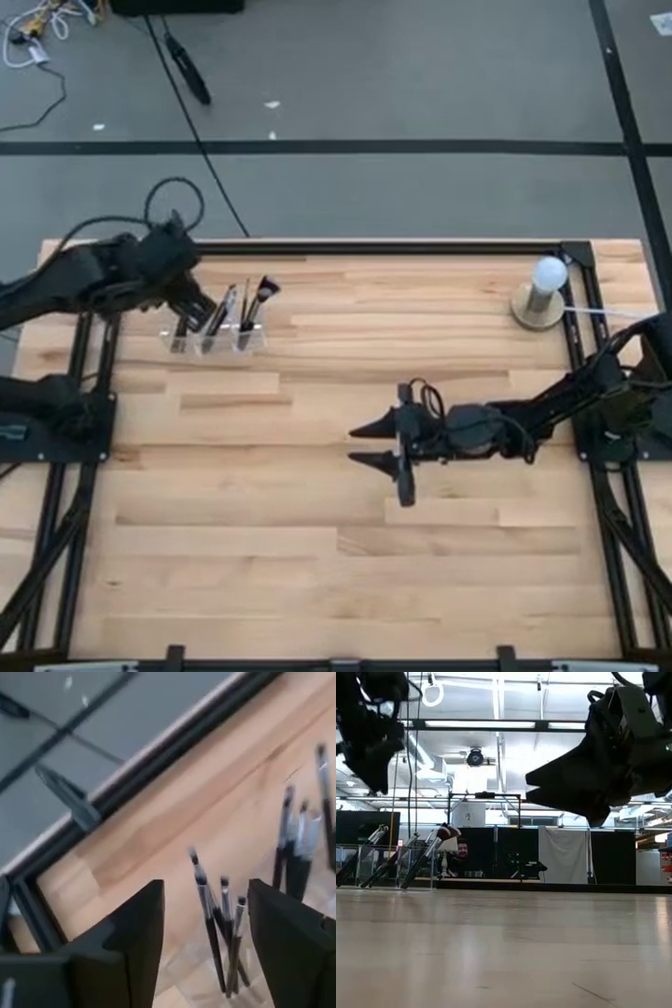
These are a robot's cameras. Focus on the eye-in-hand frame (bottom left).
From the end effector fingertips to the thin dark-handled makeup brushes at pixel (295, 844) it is 4 in.
